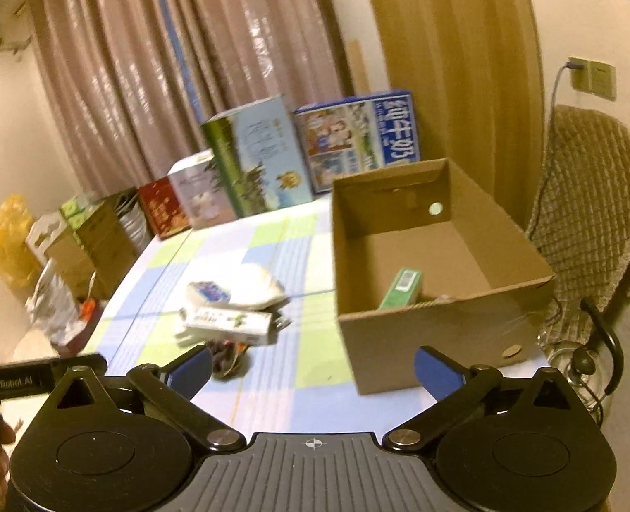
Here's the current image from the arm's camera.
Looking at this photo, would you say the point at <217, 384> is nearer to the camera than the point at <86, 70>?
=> yes
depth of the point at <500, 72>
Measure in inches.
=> about 25.5 inches
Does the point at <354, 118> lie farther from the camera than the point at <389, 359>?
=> yes
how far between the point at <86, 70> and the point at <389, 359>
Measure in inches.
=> about 82.9 inches
